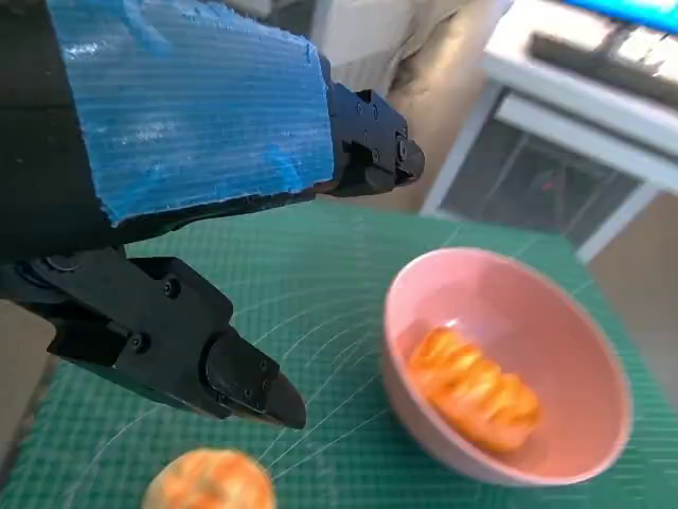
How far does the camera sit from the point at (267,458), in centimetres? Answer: 31.1 centimetres
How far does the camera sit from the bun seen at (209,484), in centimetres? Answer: 25.1 centimetres
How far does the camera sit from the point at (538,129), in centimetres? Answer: 102.5 centimetres
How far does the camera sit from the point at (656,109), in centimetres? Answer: 94.2 centimetres
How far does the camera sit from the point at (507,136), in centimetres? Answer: 117.3 centimetres
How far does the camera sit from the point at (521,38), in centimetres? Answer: 104.4 centimetres
